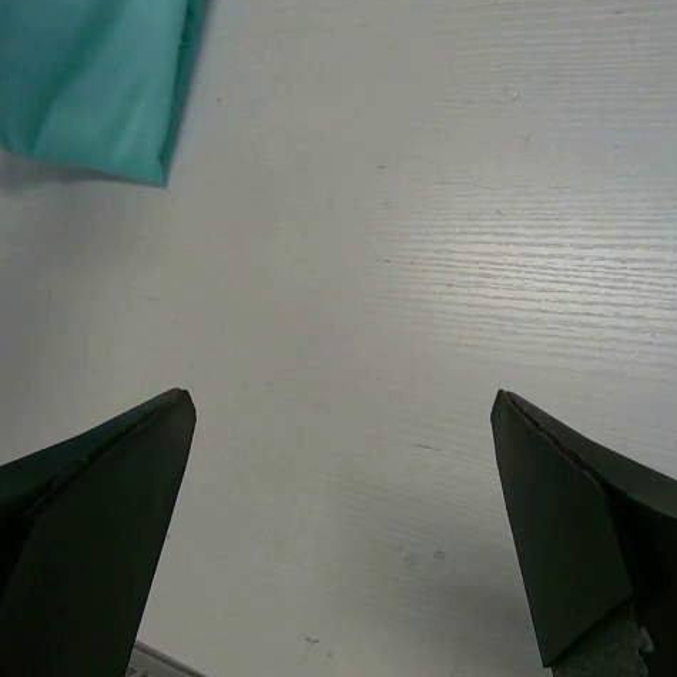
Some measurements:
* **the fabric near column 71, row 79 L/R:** left
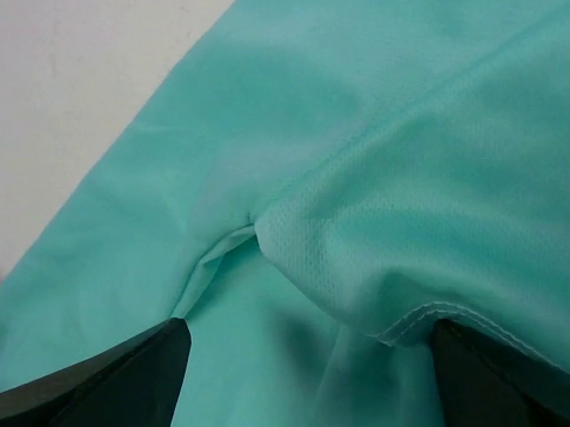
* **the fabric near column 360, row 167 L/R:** right
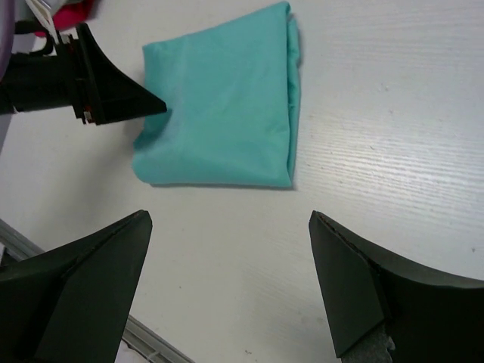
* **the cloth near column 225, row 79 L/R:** left
